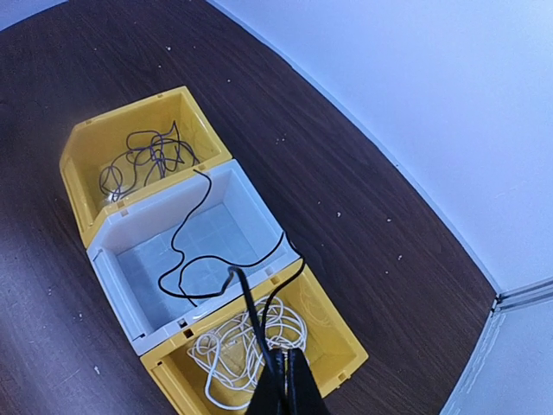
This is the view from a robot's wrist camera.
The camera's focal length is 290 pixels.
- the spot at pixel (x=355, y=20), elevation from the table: 142 millimeters
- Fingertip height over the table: 226 millimeters
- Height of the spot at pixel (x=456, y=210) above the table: 16 millimeters
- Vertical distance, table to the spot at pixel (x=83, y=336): 0 millimeters
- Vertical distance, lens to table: 327 millimeters
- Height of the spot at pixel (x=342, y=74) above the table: 39 millimeters
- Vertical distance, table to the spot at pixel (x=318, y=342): 25 millimeters
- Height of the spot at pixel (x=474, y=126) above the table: 147 millimeters
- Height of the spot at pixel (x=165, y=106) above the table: 66 millimeters
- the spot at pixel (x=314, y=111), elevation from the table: 0 millimeters
